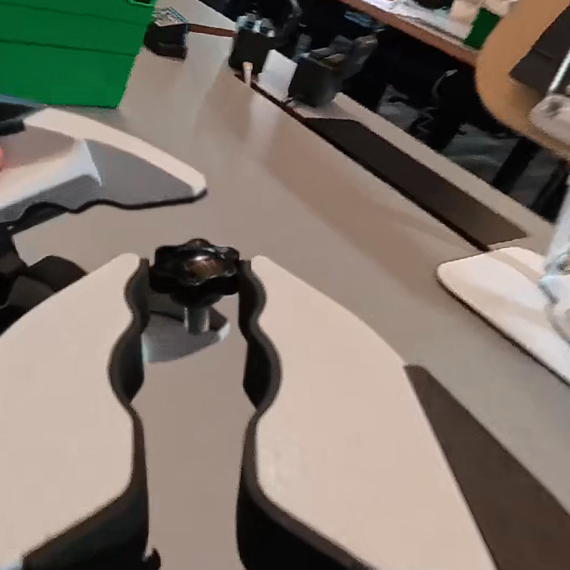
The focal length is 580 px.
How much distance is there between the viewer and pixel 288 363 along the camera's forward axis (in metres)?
0.097

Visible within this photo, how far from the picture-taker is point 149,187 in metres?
0.142

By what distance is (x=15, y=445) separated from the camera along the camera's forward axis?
0.073 metres

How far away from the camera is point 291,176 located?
52.5cm

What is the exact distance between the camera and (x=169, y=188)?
14.0 centimetres

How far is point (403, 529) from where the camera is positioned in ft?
0.236

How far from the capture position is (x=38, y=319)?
9.8 cm
